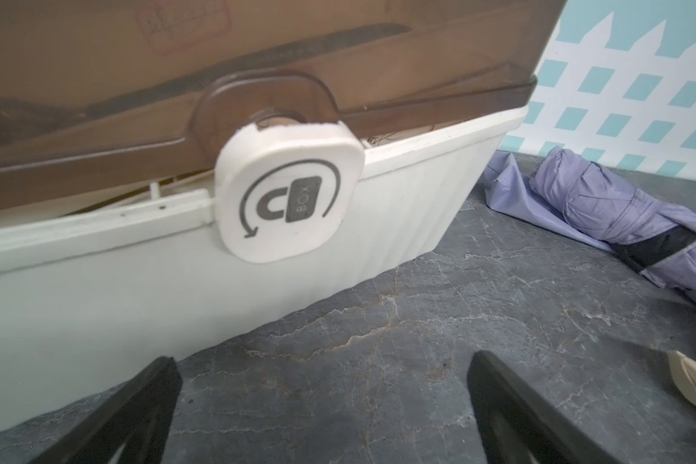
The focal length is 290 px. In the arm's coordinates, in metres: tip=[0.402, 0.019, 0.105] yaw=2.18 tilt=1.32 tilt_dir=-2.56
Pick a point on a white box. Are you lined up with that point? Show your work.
White box: pixel (124, 295)
Spot straight below the gripper: (302, 446)
Offset right in the image ~ -0.072 m
Offset up in the image ~ 0.024 m
Image right, in the arm's axes = (cos(yaw), sin(yaw)) = (cos(2.18), sin(2.18)) = (-0.572, 0.820)
Image up, in the arm's axes = (-sin(yaw), cos(yaw)) = (-0.820, -0.572)
Move = offset right * image right + offset up * image up = -0.072 * (-0.572, 0.820) + 0.024 * (-0.820, -0.572) = (0.022, -0.073) m
Goal = tip + move = (0.402, 0.019) + (0.022, -0.073) = (0.424, -0.054) m
Length of the move = sqrt(0.022**2 + (-0.073)**2) = 0.076 m
Lined up (within 0.02 m)? 0.076 >= 0.02, so no
